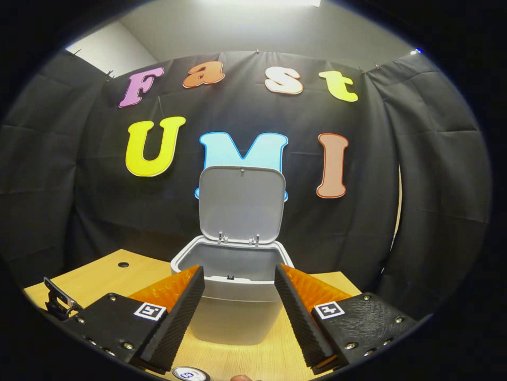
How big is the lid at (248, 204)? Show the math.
Physical span ≈ 19.3 cm
Opposite edges: (199, 201), (283, 207)
Span in the image = √((283 − 199)² + (207 − 201)²) = 84 px
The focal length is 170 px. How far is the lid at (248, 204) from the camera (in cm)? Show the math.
Depth = focal length × physical span / span in the image = 170 × 19.3 / 84 = 39.1 cm
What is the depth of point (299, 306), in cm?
7.4
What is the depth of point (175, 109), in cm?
62.3
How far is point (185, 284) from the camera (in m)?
0.11
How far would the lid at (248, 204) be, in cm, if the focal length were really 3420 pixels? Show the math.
Depth = focal length × physical span / span in the image = 3420 × 19.3 / 84 = 785.8 cm
